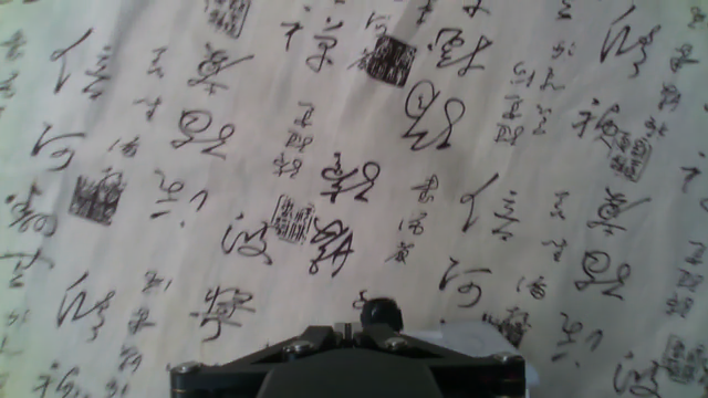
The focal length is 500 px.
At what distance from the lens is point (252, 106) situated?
354mm

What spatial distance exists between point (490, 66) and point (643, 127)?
0.120 meters

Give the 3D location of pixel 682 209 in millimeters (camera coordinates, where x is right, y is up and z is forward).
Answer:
(237, -12, 367)

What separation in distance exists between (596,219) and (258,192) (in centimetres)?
24.6

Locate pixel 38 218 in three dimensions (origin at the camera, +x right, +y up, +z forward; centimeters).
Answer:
(-22.5, -1.7, 35.4)

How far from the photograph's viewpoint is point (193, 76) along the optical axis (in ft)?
1.155

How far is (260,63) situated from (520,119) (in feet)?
0.622

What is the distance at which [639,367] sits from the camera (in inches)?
14.68

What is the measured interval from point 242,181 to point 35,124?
0.148 meters

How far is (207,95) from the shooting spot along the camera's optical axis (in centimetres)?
35.3

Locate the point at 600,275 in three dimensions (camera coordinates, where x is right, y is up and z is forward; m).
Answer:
(0.178, -0.060, 0.367)

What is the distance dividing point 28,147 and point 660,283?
46.5cm

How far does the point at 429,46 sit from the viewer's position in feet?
1.165

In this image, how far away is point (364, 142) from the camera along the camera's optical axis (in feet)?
1.168

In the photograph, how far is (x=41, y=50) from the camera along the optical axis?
1.139 ft

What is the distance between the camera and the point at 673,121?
0.363 meters

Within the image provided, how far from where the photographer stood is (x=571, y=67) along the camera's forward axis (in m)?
0.360

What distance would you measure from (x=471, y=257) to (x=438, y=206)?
0.147 feet
